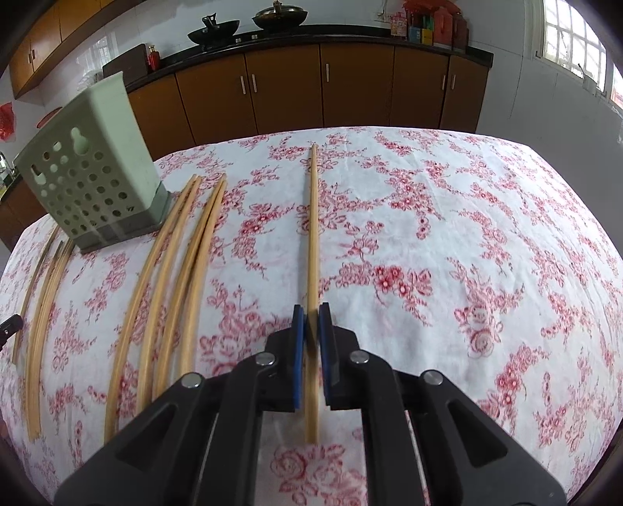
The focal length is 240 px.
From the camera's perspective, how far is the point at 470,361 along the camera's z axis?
0.333 ft

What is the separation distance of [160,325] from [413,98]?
1544mm

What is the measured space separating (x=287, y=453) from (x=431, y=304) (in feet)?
0.370

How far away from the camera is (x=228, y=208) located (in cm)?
19.1

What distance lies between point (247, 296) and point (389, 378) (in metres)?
0.098

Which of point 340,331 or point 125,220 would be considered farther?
point 125,220

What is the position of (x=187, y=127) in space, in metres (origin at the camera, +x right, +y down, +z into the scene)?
(-0.678, -0.698, 1.056)

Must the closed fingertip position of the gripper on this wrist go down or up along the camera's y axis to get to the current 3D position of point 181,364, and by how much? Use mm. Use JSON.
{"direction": "down", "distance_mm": 26}

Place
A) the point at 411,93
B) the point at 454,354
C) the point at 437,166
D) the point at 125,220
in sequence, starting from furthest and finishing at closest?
1. the point at 411,93
2. the point at 437,166
3. the point at 125,220
4. the point at 454,354

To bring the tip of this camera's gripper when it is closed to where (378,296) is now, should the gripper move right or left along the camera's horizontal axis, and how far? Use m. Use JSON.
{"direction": "right", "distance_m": 0.038}

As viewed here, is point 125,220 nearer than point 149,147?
Yes

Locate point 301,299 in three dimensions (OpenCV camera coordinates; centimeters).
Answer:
(-0.5, 2.6, 13.5)

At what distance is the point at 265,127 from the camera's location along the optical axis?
1.168 m

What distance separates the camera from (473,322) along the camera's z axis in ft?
0.380

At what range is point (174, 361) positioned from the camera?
11.2 cm

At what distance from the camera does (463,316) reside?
0.393ft

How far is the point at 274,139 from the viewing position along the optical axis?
10.47 inches

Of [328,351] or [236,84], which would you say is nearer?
[328,351]

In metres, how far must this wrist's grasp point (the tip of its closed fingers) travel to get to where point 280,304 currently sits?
0.020

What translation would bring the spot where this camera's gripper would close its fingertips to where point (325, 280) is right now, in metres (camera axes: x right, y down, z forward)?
(0.008, -0.020, 0.013)

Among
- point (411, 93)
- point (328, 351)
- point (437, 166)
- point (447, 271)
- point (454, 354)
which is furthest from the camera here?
point (411, 93)

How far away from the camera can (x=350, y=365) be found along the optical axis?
70mm

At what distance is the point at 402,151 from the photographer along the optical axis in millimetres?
242

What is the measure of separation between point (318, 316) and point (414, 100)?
150.2 centimetres

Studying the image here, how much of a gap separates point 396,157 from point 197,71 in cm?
119.5

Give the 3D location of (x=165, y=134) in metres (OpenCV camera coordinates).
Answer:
(-0.821, -0.676, 1.048)

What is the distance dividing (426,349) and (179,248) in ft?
0.597
